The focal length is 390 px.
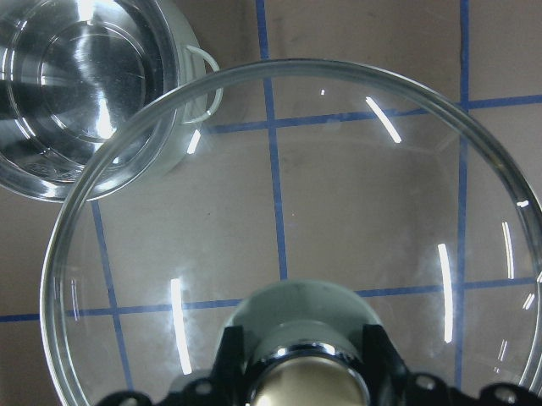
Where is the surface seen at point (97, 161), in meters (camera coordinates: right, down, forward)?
(-0.083, -0.018, 0.182)

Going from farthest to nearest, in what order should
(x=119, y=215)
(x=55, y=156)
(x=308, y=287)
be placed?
1. (x=119, y=215)
2. (x=55, y=156)
3. (x=308, y=287)

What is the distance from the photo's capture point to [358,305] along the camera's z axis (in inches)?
6.37

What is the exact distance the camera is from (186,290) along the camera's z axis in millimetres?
540

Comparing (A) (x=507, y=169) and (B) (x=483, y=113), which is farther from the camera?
(B) (x=483, y=113)

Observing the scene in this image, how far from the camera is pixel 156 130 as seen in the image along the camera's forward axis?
377 millimetres

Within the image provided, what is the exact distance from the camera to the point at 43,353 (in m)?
0.57

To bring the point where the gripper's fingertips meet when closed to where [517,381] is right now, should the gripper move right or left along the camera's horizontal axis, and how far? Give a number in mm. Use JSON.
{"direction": "right", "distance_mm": 124}

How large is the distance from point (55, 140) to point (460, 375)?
0.61m

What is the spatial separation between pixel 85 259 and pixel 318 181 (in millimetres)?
335

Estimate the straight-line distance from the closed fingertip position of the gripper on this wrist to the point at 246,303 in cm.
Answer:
2.9

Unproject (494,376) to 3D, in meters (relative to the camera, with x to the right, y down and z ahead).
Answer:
(0.308, 0.249, 0.548)

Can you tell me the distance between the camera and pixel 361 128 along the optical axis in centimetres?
48.8

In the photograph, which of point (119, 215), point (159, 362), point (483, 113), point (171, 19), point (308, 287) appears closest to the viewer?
point (308, 287)

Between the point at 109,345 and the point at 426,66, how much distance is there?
568 mm

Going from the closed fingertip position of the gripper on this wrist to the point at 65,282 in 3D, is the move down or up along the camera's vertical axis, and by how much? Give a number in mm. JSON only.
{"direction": "up", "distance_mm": 20}

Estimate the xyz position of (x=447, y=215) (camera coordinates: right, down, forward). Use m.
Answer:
(0.222, 0.019, 0.507)

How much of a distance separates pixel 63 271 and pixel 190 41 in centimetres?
30.5

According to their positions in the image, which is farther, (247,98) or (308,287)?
(247,98)

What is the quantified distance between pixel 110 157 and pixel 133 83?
0.973ft

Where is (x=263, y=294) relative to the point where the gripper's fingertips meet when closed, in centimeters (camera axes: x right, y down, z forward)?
(-1.6, -2.0, 0.6)

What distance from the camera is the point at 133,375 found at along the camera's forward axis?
1.869ft

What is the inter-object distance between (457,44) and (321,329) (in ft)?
1.45

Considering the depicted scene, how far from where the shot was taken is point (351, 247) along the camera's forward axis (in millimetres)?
520

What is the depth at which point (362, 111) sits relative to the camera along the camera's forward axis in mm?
484

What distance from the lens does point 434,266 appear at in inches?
20.53

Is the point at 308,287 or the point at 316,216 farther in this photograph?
the point at 316,216
